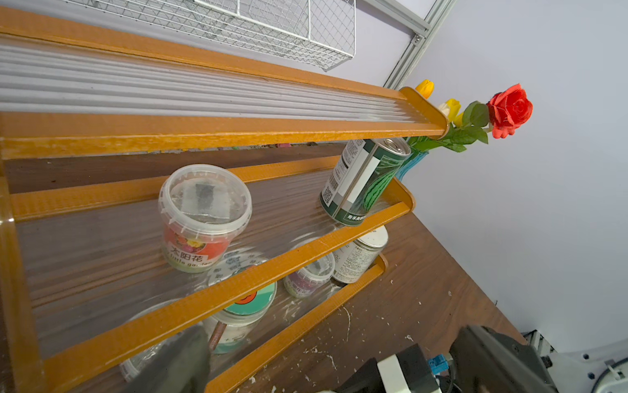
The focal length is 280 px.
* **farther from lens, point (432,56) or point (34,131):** point (432,56)
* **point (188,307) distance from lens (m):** 0.228
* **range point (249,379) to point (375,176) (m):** 0.281
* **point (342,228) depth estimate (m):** 0.374
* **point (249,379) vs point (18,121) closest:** point (18,121)
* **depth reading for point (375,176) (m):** 0.335
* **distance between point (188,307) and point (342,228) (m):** 0.204
